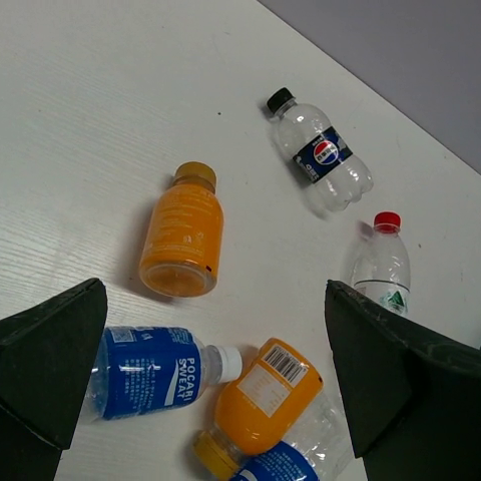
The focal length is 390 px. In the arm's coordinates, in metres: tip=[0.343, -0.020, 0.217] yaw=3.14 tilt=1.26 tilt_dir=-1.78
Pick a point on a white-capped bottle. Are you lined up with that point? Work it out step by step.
White-capped bottle: at (149, 370)
Going straight down, the gripper lands at: (81, 331)
Gap right in the image ~ 0.034 m
Gap up in the image ~ -0.029 m
Image right, in the arm's axes = (cos(yaw), sin(yaw)) = (cos(3.14), sin(3.14)) = (-1.000, 0.002)
Image up, in the arm's axes = (-sin(yaw), cos(yaw)) = (-0.002, -1.000)
Move = gap right * image right + gap up * image up = 0.034 * (-1.000, 0.002) + (-0.029) * (-0.002, -1.000) = (-0.034, 0.029) m
New position = tip + move = (0.343, -0.020) + (-0.034, 0.029) = (0.309, 0.009) m
Distance to move = sqrt((-0.034)**2 + 0.029**2) = 0.045 m
Lined up (within 0.02 m)? 0.045 >= 0.02, so no
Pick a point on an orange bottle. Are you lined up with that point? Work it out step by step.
Orange bottle: at (180, 255)
Going straight down, the gripper lands at: (81, 331)
Gap right in the image ~ 0.048 m
Gap up in the image ~ 0.053 m
Image right, in the arm's axes = (cos(yaw), sin(yaw)) = (cos(3.14), sin(3.14)) = (-1.000, 0.002)
Image up, in the arm's axes = (-sin(yaw), cos(yaw)) = (-0.002, -1.000)
Move = gap right * image right + gap up * image up = 0.048 * (-1.000, 0.002) + 0.053 * (-0.002, -1.000) = (-0.048, -0.053) m
New position = tip + move = (0.343, -0.020) + (-0.048, -0.053) = (0.295, -0.073) m
Distance to move = sqrt((-0.048)**2 + (-0.053)**2) = 0.072 m
Lined up (within 0.02 m)? 0.072 >= 0.02, so no
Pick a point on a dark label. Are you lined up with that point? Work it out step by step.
Dark label: at (328, 150)
Going straight down, the gripper lands at: (81, 331)
Gap right in the image ~ 0.226 m
Gap up in the image ~ 0.204 m
Image right, in the arm's axes = (cos(yaw), sin(yaw)) = (cos(3.14), sin(3.14)) = (-1.000, 0.002)
Image up, in the arm's axes = (-sin(yaw), cos(yaw)) = (-0.002, -1.000)
Move = gap right * image right + gap up * image up = 0.226 * (-1.000, 0.002) + 0.204 * (-0.002, -1.000) = (-0.226, -0.204) m
New position = tip + move = (0.343, -0.020) + (-0.226, -0.204) = (0.117, -0.224) m
Distance to move = sqrt((-0.226)**2 + (-0.204)**2) = 0.304 m
Lined up (within 0.02 m)? 0.304 >= 0.02, so no
